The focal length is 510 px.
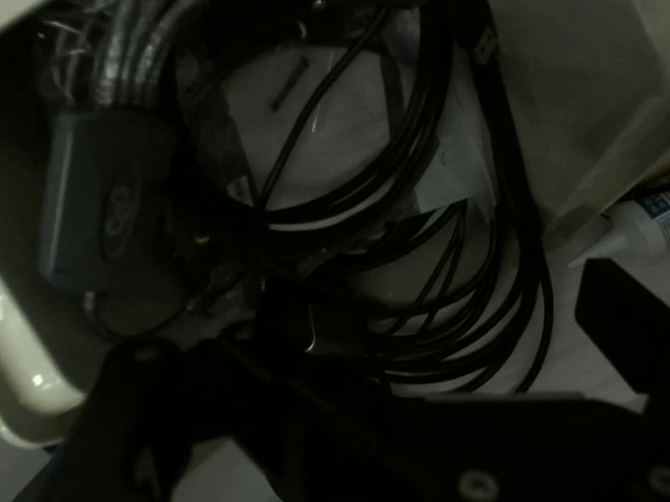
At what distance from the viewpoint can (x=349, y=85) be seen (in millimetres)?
276

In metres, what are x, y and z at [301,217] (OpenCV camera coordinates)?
(-0.018, -0.018, 0.270)

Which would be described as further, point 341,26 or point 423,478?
point 341,26

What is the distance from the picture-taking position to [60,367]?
15.7 cm

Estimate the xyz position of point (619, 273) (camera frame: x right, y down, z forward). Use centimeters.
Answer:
(8.0, 0.6, 14.2)

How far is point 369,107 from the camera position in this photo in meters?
0.286

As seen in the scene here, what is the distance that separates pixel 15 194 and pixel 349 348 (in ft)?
0.584

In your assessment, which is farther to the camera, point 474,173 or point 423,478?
point 474,173

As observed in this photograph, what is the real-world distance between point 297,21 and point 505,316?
22.0cm

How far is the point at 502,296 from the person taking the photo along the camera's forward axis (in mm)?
333

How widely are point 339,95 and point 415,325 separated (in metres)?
0.152

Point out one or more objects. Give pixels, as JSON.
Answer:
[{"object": "nozzle", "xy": [648, 229]}, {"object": "coil", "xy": [389, 185]}]

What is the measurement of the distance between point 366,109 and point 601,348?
18.7 cm

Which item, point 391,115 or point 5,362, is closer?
point 5,362

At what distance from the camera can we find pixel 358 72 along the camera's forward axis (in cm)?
27.3

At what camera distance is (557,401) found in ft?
0.303

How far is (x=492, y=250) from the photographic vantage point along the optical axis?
0.313 meters

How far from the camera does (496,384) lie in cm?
35.5
